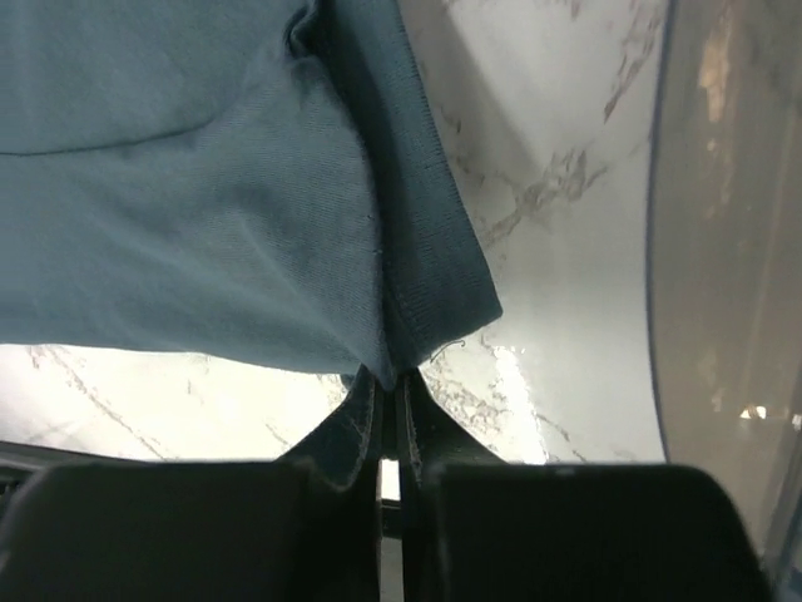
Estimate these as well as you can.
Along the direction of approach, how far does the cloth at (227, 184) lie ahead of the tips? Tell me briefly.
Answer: Still 5.4 cm.
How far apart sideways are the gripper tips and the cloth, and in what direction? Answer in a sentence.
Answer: My estimate is 5.5 cm to the left.
